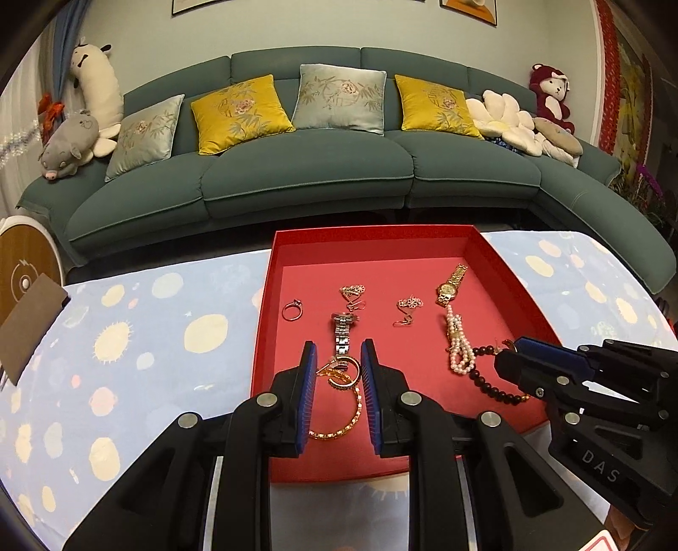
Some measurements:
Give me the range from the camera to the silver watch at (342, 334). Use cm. 22.3
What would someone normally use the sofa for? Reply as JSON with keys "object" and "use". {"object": "sofa", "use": "sitting or lounging"}
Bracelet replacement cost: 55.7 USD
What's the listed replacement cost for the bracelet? 55.7 USD
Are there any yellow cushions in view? Yes, there are.
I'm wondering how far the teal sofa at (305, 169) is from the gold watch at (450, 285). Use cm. 62.9
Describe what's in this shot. A black gripper is held over an open red box of jewelry and watches on a spotted blue tablecloth, with a long green sofa with cushions and plush toys behind it.
